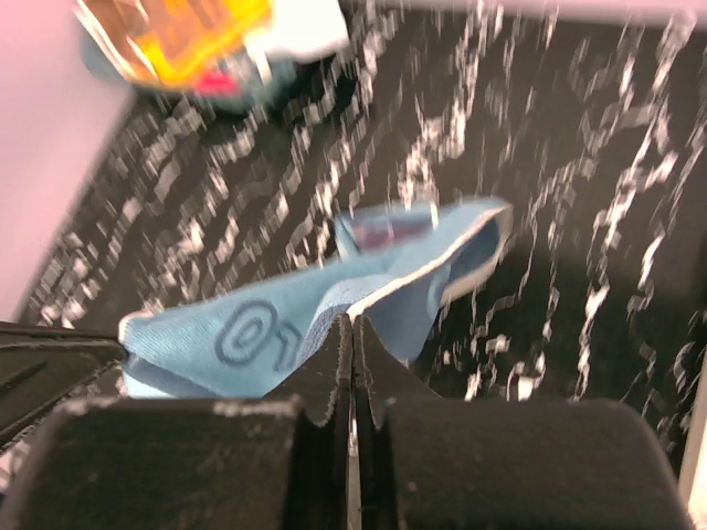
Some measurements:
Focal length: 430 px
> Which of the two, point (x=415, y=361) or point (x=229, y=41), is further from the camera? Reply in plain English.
Probably point (x=229, y=41).
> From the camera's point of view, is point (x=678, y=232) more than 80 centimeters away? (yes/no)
no
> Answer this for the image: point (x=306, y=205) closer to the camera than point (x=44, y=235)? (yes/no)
yes
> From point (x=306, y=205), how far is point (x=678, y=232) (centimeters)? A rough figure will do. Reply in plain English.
Approximately 40 centimeters.
